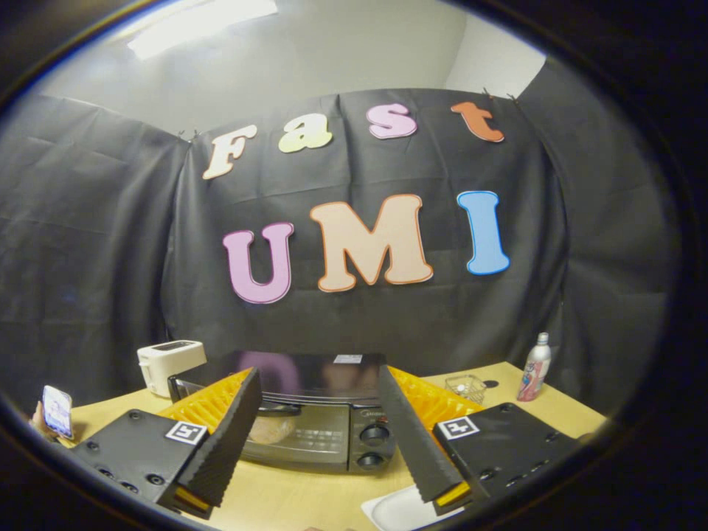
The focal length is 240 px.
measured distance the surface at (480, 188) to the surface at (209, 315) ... 116.3cm.
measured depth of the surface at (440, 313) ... 71.5cm.
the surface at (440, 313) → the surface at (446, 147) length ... 69.5cm.
